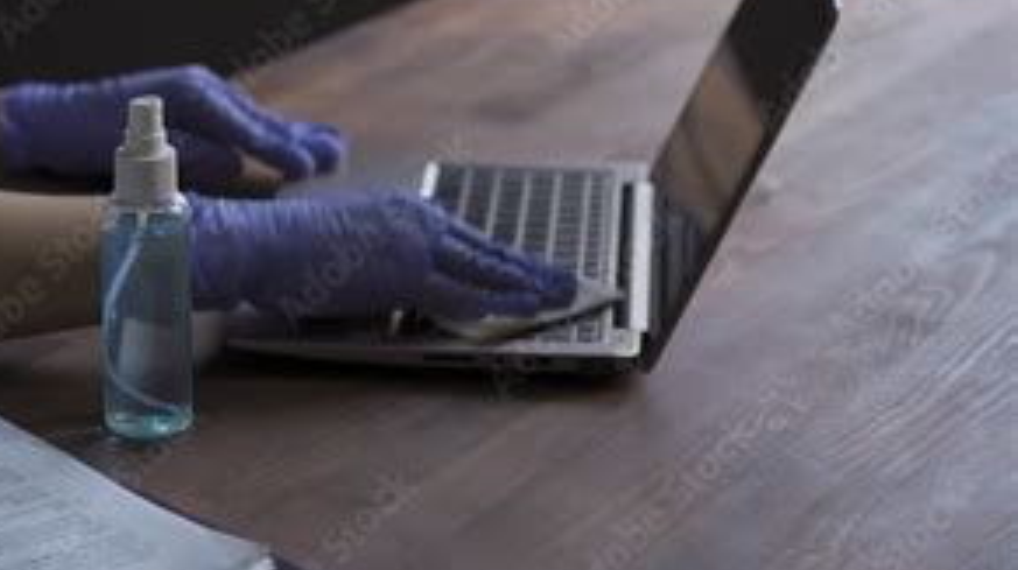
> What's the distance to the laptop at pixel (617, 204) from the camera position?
approximately 186.5 cm
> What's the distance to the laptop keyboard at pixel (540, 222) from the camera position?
approximately 184.1 cm
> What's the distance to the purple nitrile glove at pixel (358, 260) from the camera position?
approximately 167.6 cm
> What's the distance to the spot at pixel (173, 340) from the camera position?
approximately 161.2 cm
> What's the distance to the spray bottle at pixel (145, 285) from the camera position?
approximately 160.8 cm
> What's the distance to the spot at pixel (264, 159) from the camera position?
approximately 194.6 cm
